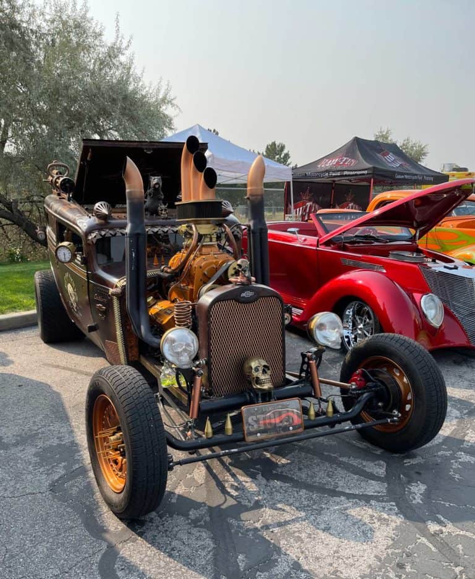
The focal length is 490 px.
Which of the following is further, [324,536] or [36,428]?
[36,428]

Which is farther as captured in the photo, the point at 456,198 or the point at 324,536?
the point at 456,198

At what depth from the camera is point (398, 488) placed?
3.02 meters

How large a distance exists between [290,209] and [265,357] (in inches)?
506

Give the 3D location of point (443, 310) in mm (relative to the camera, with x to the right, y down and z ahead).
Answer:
(2110, 218, 4988)

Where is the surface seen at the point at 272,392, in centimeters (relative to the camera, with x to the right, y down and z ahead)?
(22, 64, 302)

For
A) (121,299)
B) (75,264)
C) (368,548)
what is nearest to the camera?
(368,548)

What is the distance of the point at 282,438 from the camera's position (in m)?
2.98

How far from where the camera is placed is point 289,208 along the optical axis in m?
15.8

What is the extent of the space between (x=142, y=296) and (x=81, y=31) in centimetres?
1360

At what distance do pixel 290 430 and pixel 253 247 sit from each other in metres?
1.51

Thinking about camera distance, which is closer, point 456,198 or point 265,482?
point 265,482

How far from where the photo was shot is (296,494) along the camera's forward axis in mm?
2961

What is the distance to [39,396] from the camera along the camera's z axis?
4406 millimetres

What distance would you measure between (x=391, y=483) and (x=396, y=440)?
299mm

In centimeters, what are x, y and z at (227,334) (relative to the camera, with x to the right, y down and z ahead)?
(-6, 28, 304)

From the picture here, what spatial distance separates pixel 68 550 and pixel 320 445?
1841 mm

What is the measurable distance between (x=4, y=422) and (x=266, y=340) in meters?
2.32

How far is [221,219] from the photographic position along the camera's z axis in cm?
367

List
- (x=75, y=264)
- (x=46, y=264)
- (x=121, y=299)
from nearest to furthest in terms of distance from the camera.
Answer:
(x=121, y=299)
(x=75, y=264)
(x=46, y=264)

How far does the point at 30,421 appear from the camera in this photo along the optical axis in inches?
155

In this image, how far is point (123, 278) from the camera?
3867 millimetres

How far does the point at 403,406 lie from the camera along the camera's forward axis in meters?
3.21
